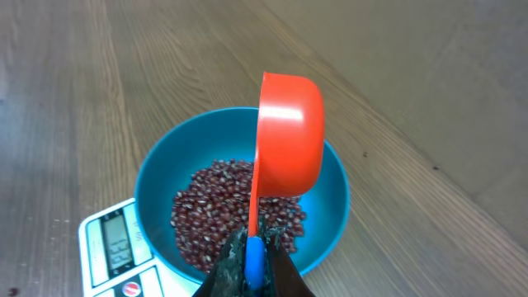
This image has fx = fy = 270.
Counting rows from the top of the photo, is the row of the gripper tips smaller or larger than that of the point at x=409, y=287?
The row number is smaller for the gripper tips.

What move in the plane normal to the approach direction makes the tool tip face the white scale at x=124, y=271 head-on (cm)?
12.5 centimeters left and 13.0 centimeters down in the gripper frame.

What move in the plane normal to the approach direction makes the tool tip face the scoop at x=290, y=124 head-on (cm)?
1.1 centimeters right and 3.6 centimeters up in the gripper frame.

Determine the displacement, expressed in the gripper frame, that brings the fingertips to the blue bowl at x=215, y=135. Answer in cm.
The fingertips will meet the blue bowl at x=215, y=135 after a gripper-frame move of 4.9 centimeters left, 3.3 centimeters down and 18.4 centimeters forward.

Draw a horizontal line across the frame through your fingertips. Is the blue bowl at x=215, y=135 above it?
Yes.

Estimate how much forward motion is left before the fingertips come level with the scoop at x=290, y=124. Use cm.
2.7 centimeters.

